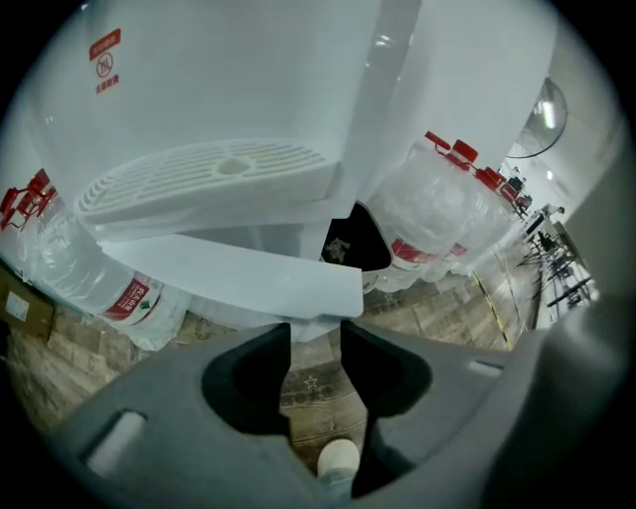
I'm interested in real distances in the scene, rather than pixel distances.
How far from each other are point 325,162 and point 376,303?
532mm

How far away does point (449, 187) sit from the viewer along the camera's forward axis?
231mm

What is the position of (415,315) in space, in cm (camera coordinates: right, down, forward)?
(38.6, 25.2, 50.1)

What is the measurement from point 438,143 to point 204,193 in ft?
1.751

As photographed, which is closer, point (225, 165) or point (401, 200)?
point (225, 165)

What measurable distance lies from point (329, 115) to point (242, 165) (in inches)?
2.50

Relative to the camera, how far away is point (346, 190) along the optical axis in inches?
4.60

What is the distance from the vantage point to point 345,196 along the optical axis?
0.401ft

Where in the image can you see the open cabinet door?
[229,273]

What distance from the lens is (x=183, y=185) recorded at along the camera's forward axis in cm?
6.2

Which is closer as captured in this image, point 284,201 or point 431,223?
point 284,201

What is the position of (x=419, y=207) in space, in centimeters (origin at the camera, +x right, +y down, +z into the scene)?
(21.3, -9.2, 27.0)

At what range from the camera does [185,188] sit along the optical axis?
6.2cm

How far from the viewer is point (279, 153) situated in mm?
85

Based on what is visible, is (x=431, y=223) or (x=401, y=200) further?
(x=401, y=200)

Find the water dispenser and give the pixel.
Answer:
[229,81]

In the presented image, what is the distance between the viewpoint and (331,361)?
0.385 m

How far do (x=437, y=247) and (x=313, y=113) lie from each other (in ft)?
1.314

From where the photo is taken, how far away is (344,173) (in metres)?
0.103
